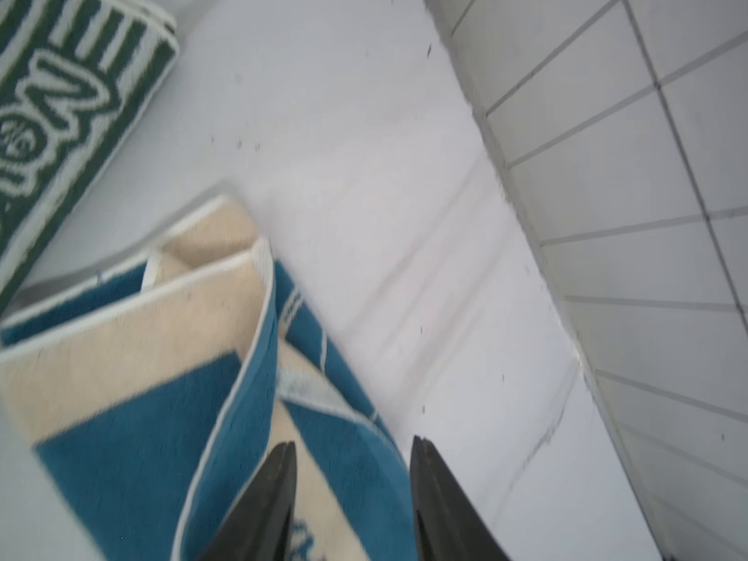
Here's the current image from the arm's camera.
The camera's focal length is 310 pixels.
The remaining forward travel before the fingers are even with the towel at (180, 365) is 88mm.
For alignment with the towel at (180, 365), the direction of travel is left.
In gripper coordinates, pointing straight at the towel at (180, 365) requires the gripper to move down.
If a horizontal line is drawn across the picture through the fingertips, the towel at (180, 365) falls above it.
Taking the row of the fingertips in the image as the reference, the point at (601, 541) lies below it.
